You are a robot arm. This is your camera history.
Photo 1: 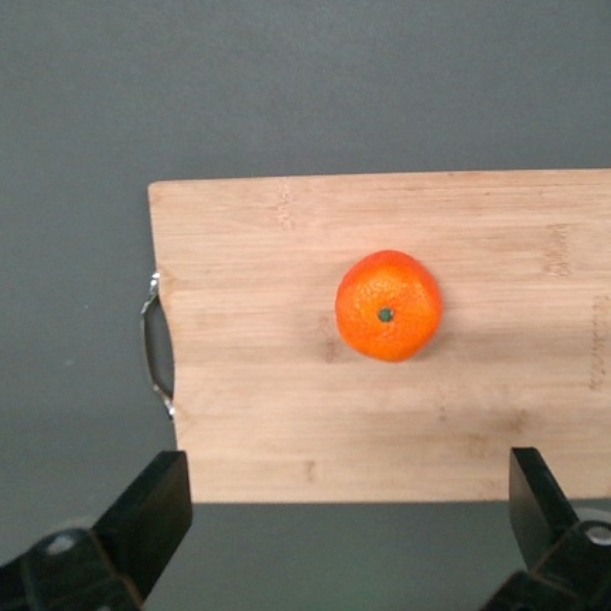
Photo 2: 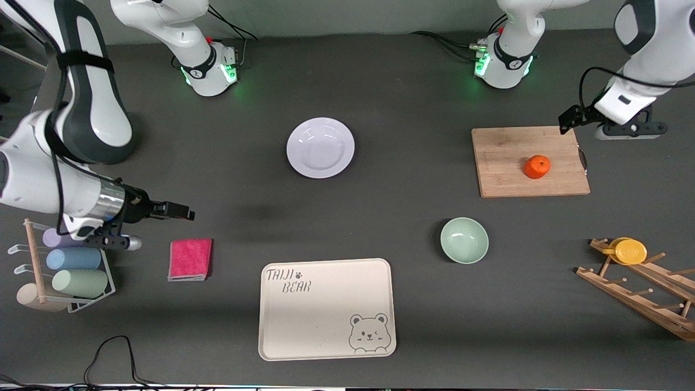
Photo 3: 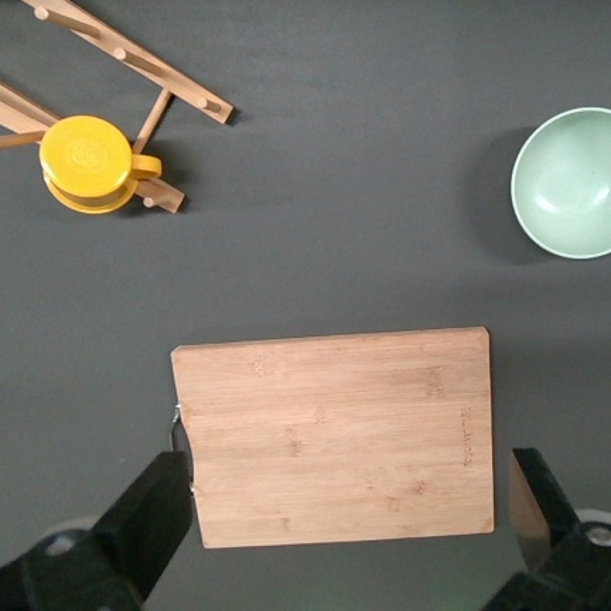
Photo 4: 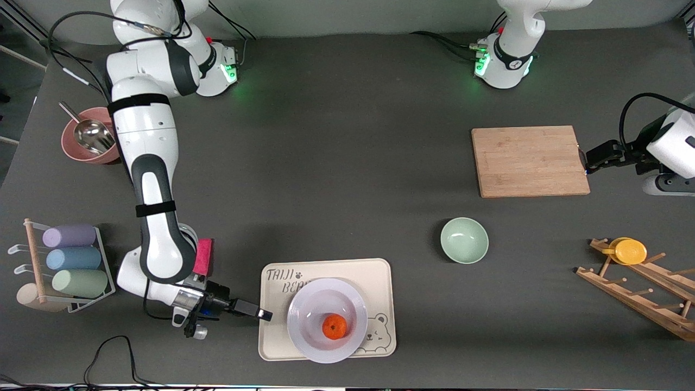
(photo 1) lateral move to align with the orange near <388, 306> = right by 11 millimeters
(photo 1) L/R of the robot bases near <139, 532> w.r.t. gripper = left
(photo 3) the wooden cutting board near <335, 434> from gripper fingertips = 437 millimeters
